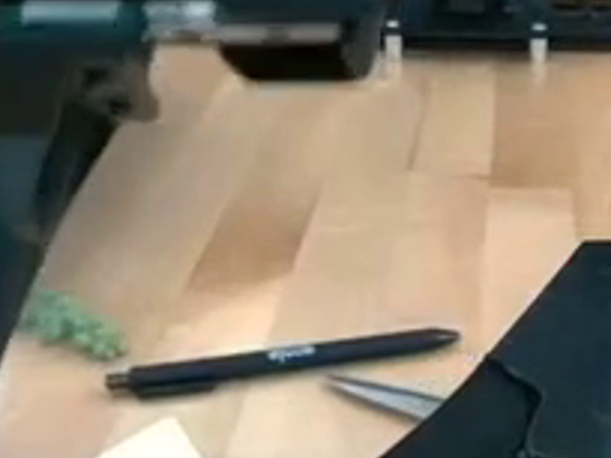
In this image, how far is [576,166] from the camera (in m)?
0.55

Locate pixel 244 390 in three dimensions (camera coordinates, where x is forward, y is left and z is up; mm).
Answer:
(423, 22, -65)

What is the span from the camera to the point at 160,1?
214mm

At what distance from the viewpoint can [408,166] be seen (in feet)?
1.86

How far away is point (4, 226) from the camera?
0.704 feet

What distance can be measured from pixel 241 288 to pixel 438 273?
0.306 feet

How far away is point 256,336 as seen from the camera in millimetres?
451

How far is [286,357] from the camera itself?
1.400 feet

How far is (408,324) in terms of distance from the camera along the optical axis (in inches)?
17.57

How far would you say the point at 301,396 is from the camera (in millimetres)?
415

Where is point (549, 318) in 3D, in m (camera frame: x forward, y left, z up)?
(0.082, -0.021, -0.008)

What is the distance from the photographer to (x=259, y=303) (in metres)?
0.47

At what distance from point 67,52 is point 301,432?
22.8 cm

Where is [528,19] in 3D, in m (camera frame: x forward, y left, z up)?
(0.696, -0.164, 0.155)
